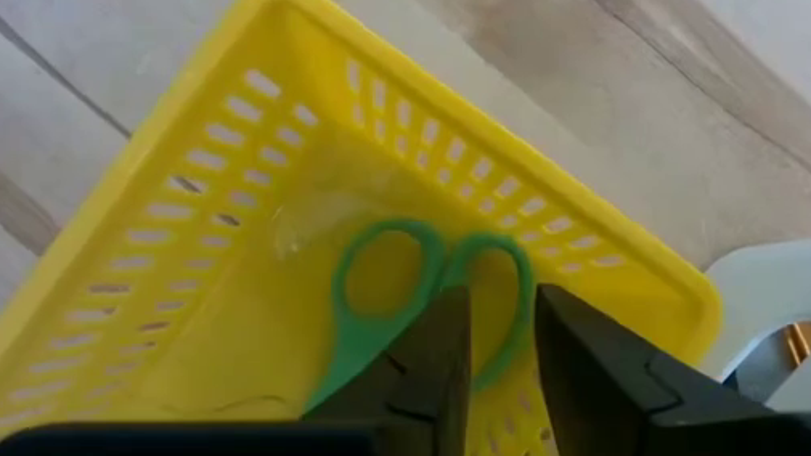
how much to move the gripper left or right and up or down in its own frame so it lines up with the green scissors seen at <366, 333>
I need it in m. left: 0.039, then down: 0.030
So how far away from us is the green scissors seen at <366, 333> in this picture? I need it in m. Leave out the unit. 0.157
